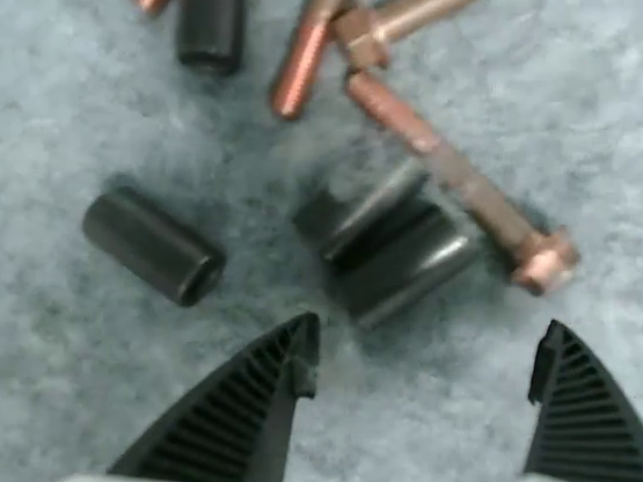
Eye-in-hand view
Give an estimate of the overall length of the lone sleeve.
37 millimeters.

What is the true 3D distance from the copper bolt @ [462, 185] to the lone sleeve @ [153, 247]?
82 millimeters.

I'd like the distance from the camera to the lone sleeve.
134 millimeters.

